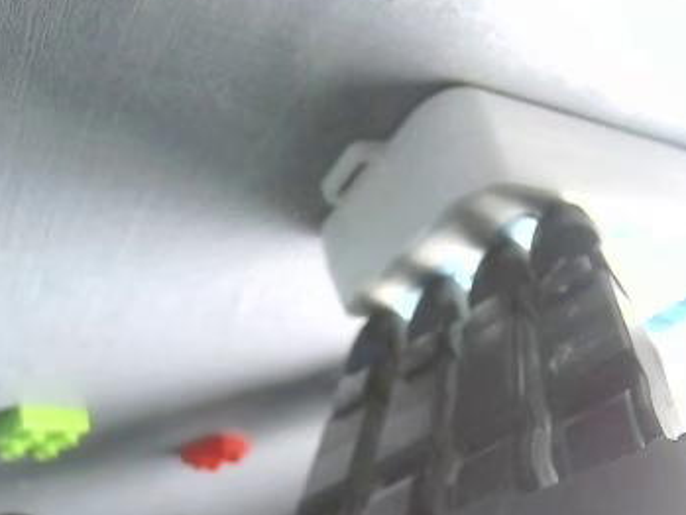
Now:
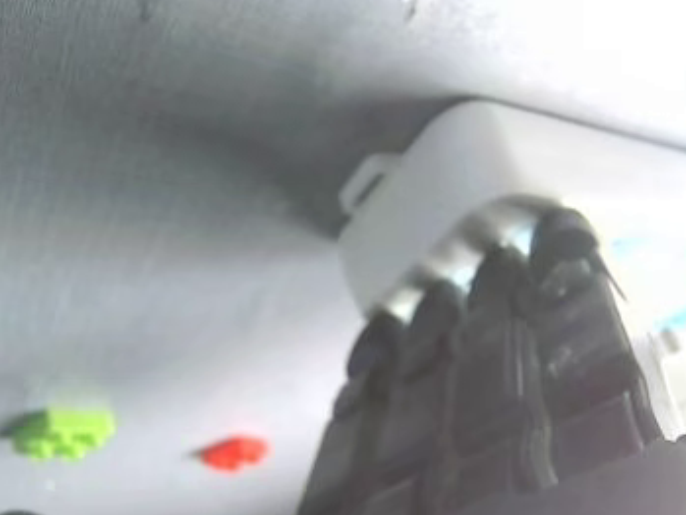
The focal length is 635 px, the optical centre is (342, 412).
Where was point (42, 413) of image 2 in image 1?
[13, 410]
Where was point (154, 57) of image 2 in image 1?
[124, 30]
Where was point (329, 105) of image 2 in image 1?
[310, 87]
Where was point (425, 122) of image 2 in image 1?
[410, 109]
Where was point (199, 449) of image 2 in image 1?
[178, 447]
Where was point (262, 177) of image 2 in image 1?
[241, 163]
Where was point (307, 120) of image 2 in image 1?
[287, 103]
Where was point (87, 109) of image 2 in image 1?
[54, 84]
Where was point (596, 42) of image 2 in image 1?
[586, 28]
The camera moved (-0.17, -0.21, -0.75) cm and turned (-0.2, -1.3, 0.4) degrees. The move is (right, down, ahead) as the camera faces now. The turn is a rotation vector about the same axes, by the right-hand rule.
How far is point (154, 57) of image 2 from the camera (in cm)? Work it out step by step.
Match in image 1: (124, 30)
Lens distortion: small
Corrected for the turn = (124, 30) rotated by (0.2, 1.3, -0.4) degrees = (137, 31)
Parallax in y = 31 − 57 = -26 px
Pixels from centre = 31 − 412 = -381 px
Depth = (focal length × move down − pixels from centre × move ahead) / parallax = (635 × (-0.21) − (-381) × (-0.75)) / (-26) = (-133.35 − 285.75) / (-26) = -419.1 / (-26) = 16.1 cm
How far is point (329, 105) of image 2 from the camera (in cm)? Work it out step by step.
Match in image 1: (310, 87)
Lens distortion: small
Corrected for the turn = (310, 87) rotated by (0.2, 1.3, -0.4) degrees = (322, 85)
Parallax in y = 85 − 105 = -20 px
Pixels from centre = 85 − 412 = -327 px
Depth = (focal length × move down − pixels from centre × move ahead) / parallax = (635 × (-0.21) − (-327) × (-0.75)) / (-20) = (-133.35 − 245.25) / (-20) = -378.6 / (-20) = 18.9 cm
